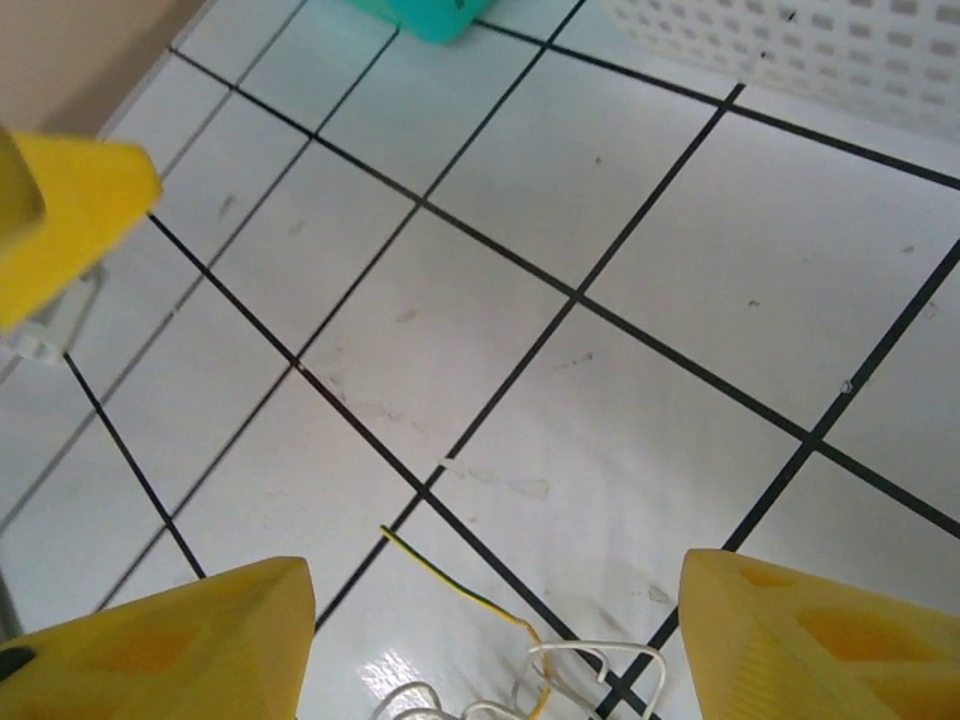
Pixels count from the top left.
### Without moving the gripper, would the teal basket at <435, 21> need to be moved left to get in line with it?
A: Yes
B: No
B: No

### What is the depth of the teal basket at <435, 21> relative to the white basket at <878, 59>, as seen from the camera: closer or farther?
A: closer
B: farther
B: farther

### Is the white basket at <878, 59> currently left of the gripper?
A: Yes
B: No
B: No

